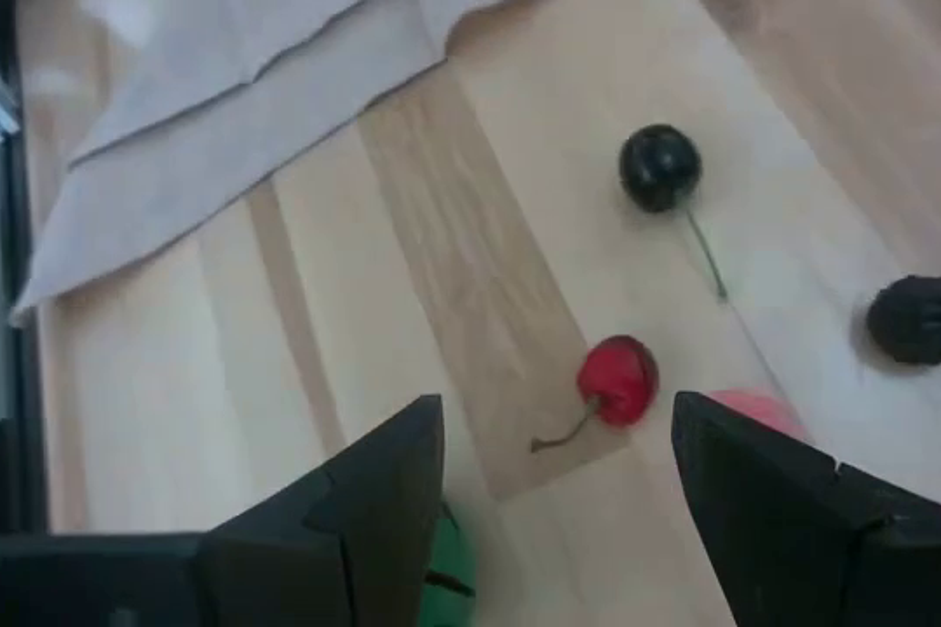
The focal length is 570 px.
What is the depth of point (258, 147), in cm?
24.5
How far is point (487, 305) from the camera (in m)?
0.192
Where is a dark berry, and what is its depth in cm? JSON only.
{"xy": [927, 312], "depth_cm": 13.5}
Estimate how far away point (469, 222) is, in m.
0.203
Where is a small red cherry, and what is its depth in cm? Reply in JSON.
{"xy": [617, 375], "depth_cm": 15.6}
